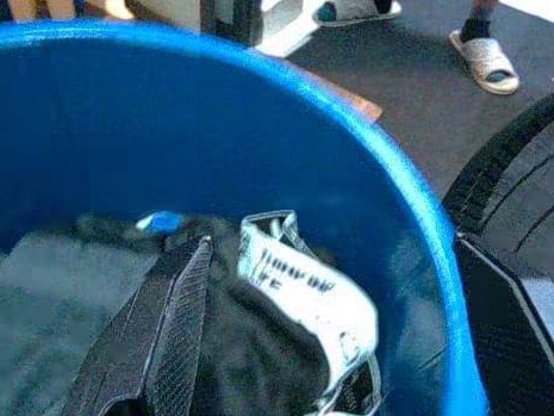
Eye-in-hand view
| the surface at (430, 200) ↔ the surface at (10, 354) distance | 22 cm. |
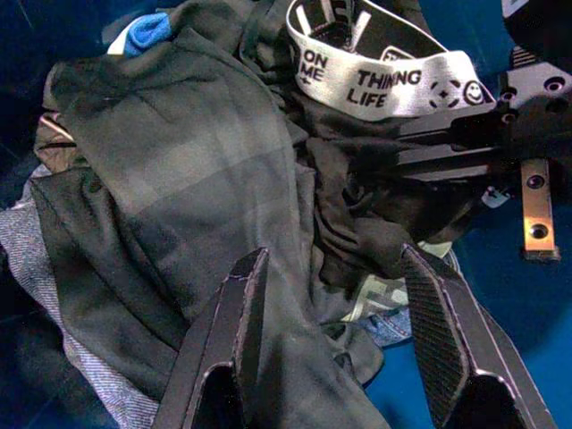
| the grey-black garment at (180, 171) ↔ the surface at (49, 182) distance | 6 cm. |
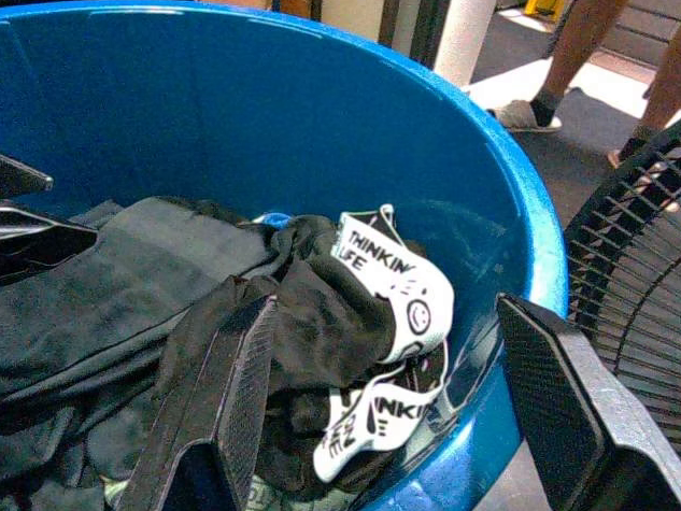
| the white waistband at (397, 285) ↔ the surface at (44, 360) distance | 17 cm. |
